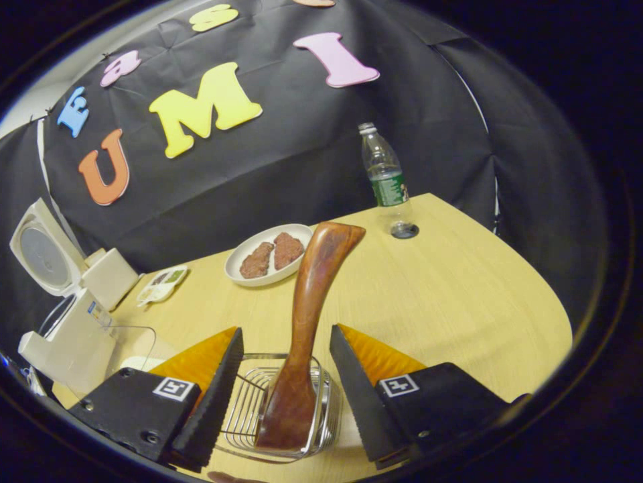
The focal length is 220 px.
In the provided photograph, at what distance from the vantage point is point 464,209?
26.11 inches

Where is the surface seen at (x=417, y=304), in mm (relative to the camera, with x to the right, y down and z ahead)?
(121, 85, 235)

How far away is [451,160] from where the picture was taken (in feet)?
1.863

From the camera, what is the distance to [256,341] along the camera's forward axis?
250 mm

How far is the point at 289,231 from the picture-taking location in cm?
50.5

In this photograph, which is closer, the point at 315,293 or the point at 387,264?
the point at 315,293

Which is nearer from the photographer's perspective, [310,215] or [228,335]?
[228,335]

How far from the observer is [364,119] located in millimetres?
509

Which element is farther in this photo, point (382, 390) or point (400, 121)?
point (400, 121)

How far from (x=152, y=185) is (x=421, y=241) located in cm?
78.7

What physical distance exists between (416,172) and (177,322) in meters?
0.755

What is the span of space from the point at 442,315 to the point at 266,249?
0.373 metres

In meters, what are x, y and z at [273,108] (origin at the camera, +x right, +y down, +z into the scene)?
(-0.113, -0.424, 0.485)

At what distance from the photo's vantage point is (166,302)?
39.3 centimetres

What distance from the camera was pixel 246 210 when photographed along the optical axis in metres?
0.615

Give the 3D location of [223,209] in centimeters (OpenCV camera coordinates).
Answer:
(-29.6, -11.3, 60.5)

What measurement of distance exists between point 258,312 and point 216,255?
1.110ft

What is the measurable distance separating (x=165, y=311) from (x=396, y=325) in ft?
1.484

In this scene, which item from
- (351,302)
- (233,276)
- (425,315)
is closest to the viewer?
(425,315)

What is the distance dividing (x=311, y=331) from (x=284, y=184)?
0.542 meters

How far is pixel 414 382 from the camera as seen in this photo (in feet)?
0.222

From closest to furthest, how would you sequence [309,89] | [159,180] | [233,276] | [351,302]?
[351,302]
[233,276]
[309,89]
[159,180]

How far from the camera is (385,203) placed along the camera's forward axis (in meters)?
0.357
